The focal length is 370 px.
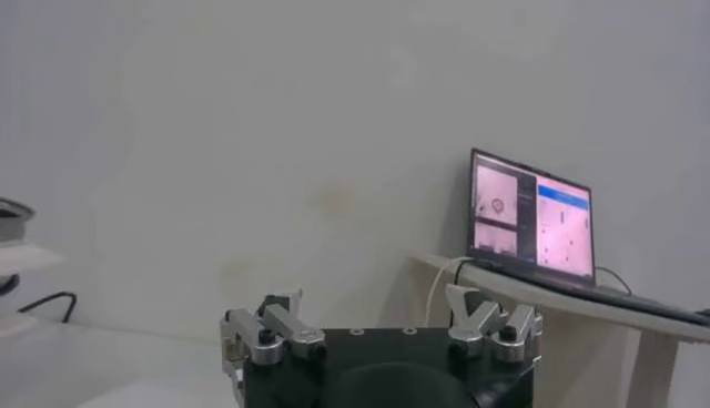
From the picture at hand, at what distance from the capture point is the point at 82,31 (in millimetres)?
640

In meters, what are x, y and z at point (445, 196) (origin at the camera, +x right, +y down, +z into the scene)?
(0.200, -0.032, 0.837)

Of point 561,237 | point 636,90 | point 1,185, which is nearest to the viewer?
point 1,185

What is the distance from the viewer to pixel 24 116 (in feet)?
2.029

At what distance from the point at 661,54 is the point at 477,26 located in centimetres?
61.2

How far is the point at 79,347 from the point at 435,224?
69.0 centimetres

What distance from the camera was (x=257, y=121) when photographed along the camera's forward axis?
72.5cm

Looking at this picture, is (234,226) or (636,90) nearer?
(234,226)

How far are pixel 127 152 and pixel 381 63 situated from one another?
536 millimetres

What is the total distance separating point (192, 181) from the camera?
0.693 m

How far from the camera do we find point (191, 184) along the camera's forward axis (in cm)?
69.3

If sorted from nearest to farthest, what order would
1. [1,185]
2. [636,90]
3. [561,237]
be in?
[1,185] → [561,237] → [636,90]

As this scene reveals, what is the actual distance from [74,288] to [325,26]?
0.691m

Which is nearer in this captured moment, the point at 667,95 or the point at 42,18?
the point at 42,18

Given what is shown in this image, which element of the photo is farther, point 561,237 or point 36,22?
point 561,237

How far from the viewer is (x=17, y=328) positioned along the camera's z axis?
0.573m

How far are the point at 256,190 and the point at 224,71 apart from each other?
0.786 ft

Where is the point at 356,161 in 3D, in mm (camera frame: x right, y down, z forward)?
(-3, -105, 779)

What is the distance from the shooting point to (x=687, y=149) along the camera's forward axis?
42.06 inches

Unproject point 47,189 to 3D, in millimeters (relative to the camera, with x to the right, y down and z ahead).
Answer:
(-541, -38, 630)

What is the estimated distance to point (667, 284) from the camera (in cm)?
105.0

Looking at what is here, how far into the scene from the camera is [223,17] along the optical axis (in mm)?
711

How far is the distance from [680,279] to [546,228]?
1.909 feet
